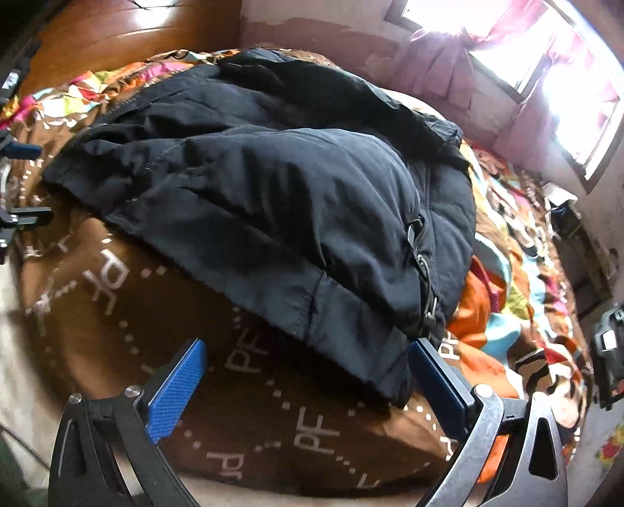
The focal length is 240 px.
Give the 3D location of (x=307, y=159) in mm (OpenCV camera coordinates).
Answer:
(-1, -63, 126)

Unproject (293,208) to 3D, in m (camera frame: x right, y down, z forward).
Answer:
(-0.007, -0.032, 0.118)

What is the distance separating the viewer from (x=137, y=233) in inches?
4.19

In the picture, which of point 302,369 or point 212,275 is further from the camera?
point 302,369

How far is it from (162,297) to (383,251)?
126 millimetres

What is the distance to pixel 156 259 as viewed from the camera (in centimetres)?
11.0

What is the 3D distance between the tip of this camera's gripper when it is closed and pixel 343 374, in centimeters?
3.1

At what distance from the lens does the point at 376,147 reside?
17.8 cm

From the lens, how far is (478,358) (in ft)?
0.52

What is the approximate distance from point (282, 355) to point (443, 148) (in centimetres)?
34.0

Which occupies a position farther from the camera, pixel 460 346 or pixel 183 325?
pixel 460 346

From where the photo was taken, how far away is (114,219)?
111mm

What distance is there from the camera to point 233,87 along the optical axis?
0.24 meters

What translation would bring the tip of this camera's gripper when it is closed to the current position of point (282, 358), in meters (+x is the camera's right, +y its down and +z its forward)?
(-0.016, 0.014, 0.002)

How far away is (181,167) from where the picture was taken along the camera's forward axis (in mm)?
134

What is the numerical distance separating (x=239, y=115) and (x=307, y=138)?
0.15m

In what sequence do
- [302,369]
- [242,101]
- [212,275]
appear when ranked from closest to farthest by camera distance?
[212,275], [302,369], [242,101]

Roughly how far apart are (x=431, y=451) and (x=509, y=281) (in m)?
0.29

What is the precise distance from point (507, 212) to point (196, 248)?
73.6 cm

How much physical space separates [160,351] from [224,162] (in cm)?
11.1

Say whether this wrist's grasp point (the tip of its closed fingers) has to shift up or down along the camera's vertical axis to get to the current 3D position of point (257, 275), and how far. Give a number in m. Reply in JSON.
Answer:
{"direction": "up", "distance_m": 0.035}

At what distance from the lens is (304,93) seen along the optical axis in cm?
27.3

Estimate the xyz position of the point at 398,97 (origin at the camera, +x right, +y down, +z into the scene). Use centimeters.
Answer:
(27.9, -53.9, 55.8)

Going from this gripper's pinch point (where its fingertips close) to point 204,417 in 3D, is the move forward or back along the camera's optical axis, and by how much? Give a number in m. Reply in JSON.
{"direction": "back", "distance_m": 0.025}

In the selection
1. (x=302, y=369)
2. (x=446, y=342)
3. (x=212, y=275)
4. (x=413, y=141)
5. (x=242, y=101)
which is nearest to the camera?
(x=212, y=275)

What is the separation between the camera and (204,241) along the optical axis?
107mm

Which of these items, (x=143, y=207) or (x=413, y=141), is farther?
(x=413, y=141)
